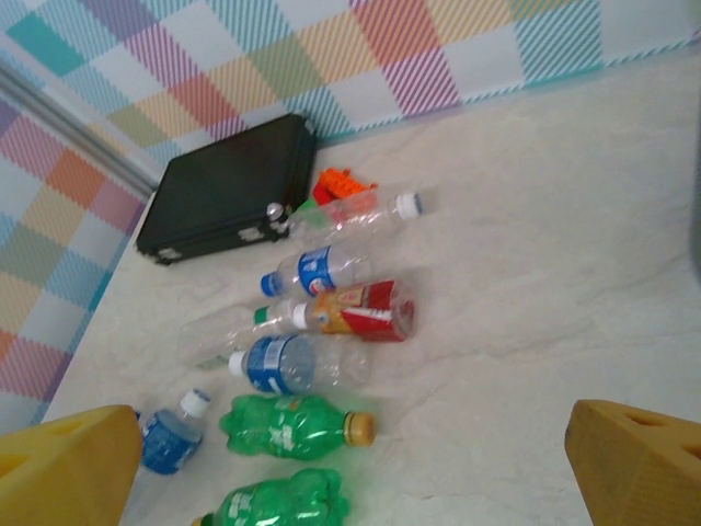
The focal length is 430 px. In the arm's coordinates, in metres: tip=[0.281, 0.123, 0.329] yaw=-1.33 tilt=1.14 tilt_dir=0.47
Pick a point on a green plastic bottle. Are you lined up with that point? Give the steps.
Green plastic bottle: pixel (302, 427)
Going straight down, the gripper lands: below the picture
Gap right in the picture ≈ -0.179 m
Gap up in the picture ≈ 0.084 m
Picture right, in the arm's axes = (cos(yaw), sin(yaw)) = (cos(-1.33), sin(-1.33)) = (0.238, -0.971)
Picture up, in the arm's axes = (-sin(yaw), cos(yaw)) = (0.971, 0.238)
Move = gap right * picture right + gap up * picture up = -0.179 * (0.238, -0.971) + 0.084 * (0.971, 0.238) = (0.039, 0.194) m
Target = tip + move = (0.281, 0.123) + (0.039, 0.194) = (0.320, 0.317) m
Length of the move = sqrt(0.039^2 + 0.194^2) = 0.198 m
Lined up (within 0.02 m)? 0.198 >= 0.02, so no
